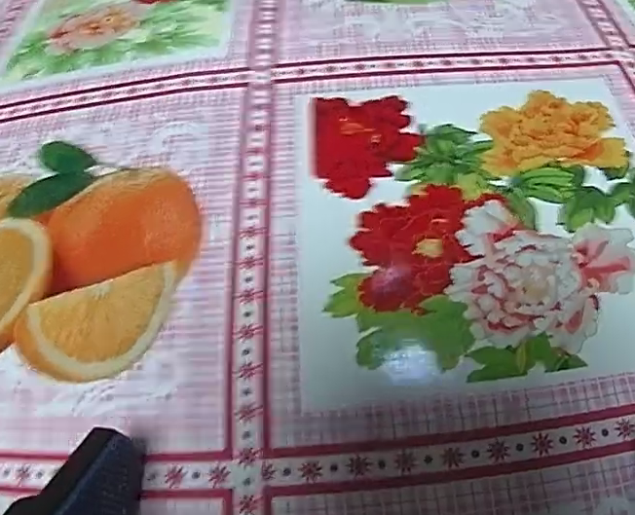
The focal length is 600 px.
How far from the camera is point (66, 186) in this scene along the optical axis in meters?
0.166

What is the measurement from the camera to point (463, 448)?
11.2 cm

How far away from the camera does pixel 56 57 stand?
0.207 m

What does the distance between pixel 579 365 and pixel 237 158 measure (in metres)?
0.104

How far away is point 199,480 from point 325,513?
0.026 m

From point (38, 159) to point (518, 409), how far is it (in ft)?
0.510

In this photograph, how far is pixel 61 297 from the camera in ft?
0.469

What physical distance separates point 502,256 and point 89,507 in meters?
0.104

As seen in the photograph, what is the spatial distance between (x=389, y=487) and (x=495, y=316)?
0.045 metres

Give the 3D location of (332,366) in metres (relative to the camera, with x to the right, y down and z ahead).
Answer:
(0.003, 0.023, 0.126)

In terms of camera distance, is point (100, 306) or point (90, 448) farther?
point (100, 306)

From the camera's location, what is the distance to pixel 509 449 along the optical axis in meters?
0.110

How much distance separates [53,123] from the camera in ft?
0.601

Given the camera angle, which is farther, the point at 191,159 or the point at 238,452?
the point at 191,159

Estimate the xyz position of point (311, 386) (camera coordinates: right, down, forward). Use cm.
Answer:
(-0.2, 2.7, 12.4)

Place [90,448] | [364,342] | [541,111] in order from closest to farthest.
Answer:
[90,448] → [364,342] → [541,111]

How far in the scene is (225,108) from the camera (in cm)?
17.8

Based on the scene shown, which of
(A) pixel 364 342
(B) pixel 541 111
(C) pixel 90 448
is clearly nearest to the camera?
(C) pixel 90 448

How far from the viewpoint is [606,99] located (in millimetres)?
164

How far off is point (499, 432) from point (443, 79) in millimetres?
111

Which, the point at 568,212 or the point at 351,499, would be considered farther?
the point at 568,212

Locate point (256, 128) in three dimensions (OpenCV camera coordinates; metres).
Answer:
(-0.018, -0.037, 0.171)

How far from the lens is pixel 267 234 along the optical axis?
0.148 m
